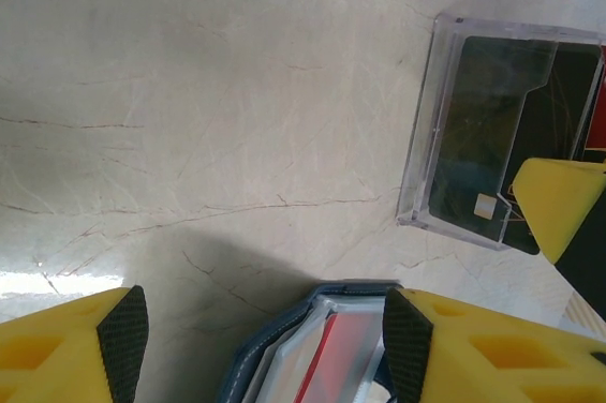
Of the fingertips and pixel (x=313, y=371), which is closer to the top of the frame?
The fingertips are nearer the top of the frame than pixel (x=313, y=371).

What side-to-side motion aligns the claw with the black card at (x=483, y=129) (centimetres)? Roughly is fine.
Something like 10 centimetres to the right.

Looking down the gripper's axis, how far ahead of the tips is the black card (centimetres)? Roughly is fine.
11 centimetres more.

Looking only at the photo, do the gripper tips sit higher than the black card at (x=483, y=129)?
No.

